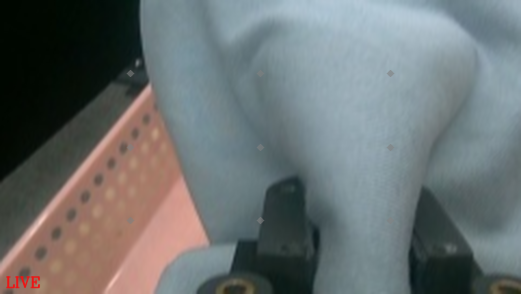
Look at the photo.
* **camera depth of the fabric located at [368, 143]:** 3 inches
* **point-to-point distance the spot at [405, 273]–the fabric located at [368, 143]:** 1 inch
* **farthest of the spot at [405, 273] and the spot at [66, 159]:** The spot at [66, 159]
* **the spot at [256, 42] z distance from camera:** 4 inches
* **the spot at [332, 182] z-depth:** 3 inches
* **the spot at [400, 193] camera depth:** 3 inches
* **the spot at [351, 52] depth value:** 4 inches
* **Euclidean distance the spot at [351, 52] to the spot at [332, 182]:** 1 inch
